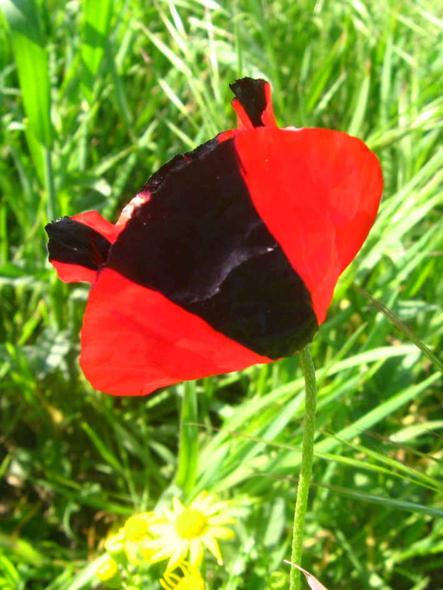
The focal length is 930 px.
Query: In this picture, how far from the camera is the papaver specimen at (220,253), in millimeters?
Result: Close to 171 mm.
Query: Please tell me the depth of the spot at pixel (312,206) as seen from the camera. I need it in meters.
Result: Approximately 0.166 m.
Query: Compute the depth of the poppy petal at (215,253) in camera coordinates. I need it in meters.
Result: It's roughly 0.171 m from the lens.
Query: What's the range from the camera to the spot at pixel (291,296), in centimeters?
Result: It's about 17.6 cm away.
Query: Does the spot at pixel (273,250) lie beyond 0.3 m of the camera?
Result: nope
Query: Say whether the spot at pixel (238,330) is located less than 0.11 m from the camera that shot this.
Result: nope
